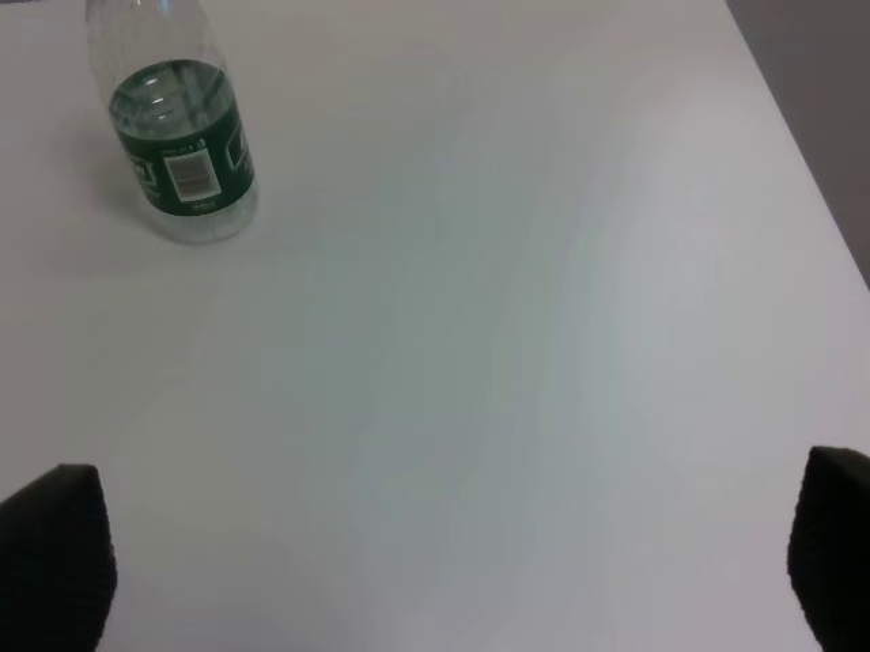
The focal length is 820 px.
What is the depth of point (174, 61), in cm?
37.5
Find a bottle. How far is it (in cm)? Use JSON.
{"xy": [158, 68], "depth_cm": 37.4}
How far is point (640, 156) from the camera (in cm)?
48.0
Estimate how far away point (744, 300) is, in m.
0.41
